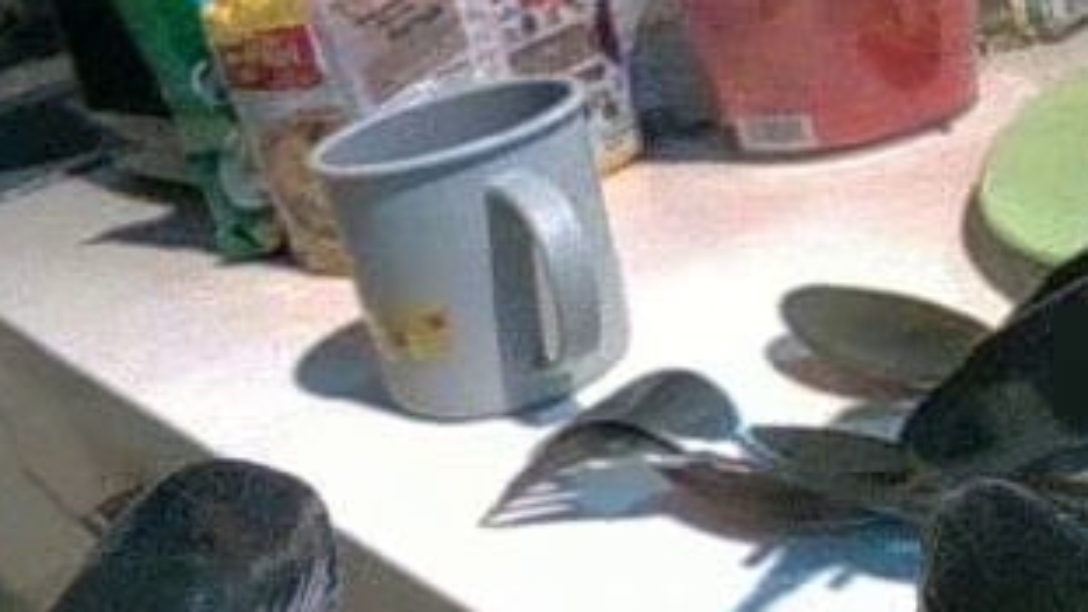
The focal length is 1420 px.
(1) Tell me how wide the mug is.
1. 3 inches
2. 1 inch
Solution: 1
